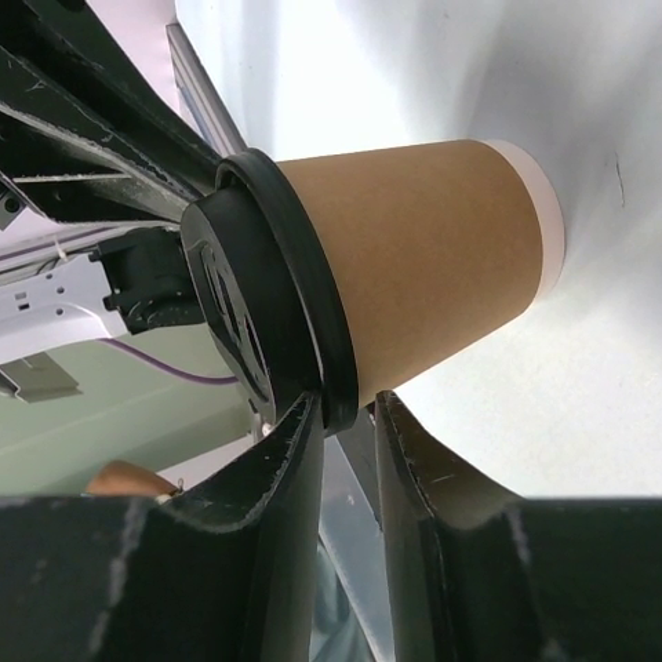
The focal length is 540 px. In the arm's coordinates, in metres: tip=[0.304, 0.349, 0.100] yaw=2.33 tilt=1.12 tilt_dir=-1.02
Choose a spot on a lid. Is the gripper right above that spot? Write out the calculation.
Lid: pixel (258, 297)
Spot straight below the gripper: (482, 346)
Gap right in the picture: about -0.006 m
Gap up in the picture: about 0.036 m
Picture right, in the arm's axes = (cos(yaw), sin(yaw)) = (cos(2.33), sin(2.33)) = (-0.688, 0.725)
Picture up, in the arm's axes = (-sin(yaw), cos(yaw)) = (-0.725, -0.688)
Move = gap right * picture right + gap up * picture up = -0.006 * (-0.688, 0.725) + 0.036 * (-0.725, -0.688) = (-0.022, -0.029) m
Target = tip + move = (0.304, 0.349) + (-0.022, -0.029) = (0.282, 0.320) m
Length of the move = sqrt((-0.022)^2 + (-0.029)^2) = 0.036 m
Lined up (within 0.02 m)? 0.036 >= 0.02, so no
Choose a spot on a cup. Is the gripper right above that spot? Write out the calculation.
Cup: pixel (424, 255)
Spot straight below the gripper: (482, 346)
Gap right in the picture: about -0.002 m
Gap up in the picture: about 0.037 m
Picture right, in the arm's axes = (cos(yaw), sin(yaw)) = (cos(2.33), sin(2.33)) = (-0.688, 0.725)
Picture up, in the arm's axes = (-sin(yaw), cos(yaw)) = (-0.725, -0.688)
Move = gap right * picture right + gap up * picture up = -0.002 * (-0.688, 0.725) + 0.037 * (-0.725, -0.688) = (-0.025, -0.027) m
Target = tip + move = (0.304, 0.349) + (-0.025, -0.027) = (0.279, 0.322) m
Length of the move = sqrt((-0.025)^2 + (-0.027)^2) = 0.037 m
Lined up (within 0.02 m)? 0.037 >= 0.02, so no
